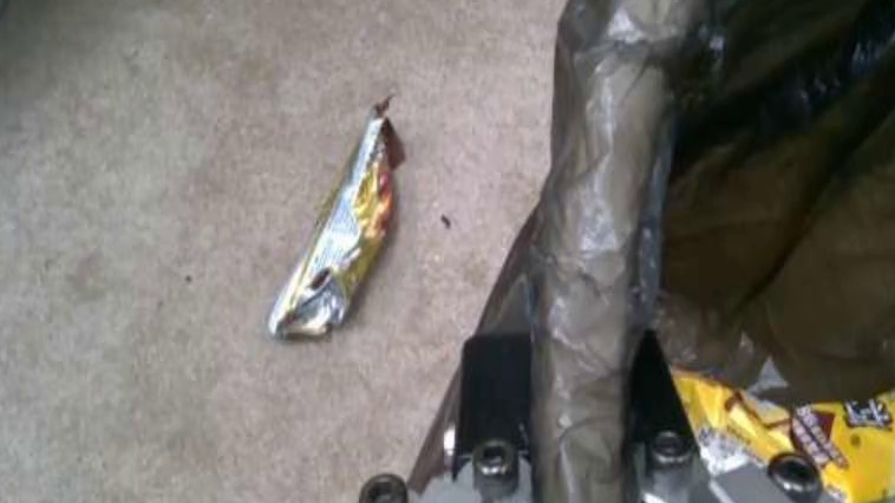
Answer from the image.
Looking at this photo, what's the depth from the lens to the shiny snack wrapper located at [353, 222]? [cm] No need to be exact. around 49 centimeters
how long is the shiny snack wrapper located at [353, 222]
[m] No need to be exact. around 0.19 meters
